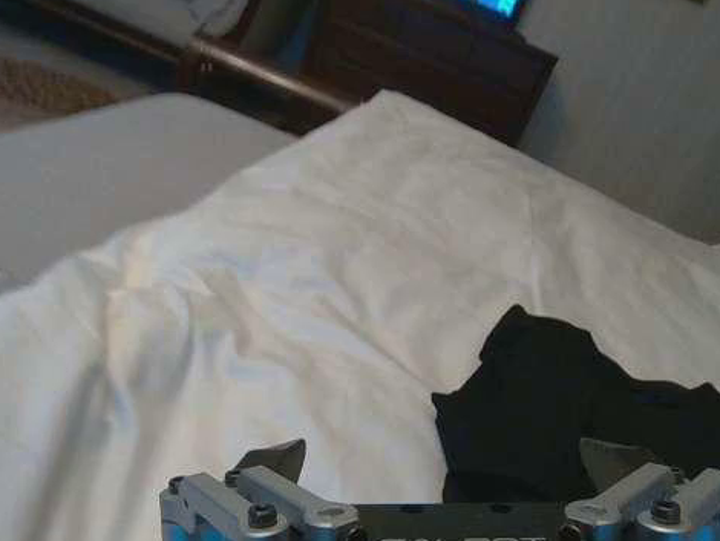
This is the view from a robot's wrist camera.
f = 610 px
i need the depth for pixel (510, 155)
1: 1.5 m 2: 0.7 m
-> 1
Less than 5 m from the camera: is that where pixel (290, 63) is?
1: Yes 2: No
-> 1
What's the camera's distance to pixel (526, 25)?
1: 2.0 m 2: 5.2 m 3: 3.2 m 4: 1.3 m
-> 3
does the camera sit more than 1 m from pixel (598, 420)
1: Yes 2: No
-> 2
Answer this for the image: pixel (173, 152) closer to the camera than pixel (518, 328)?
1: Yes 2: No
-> 2
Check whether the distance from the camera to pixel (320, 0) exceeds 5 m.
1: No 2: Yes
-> 1
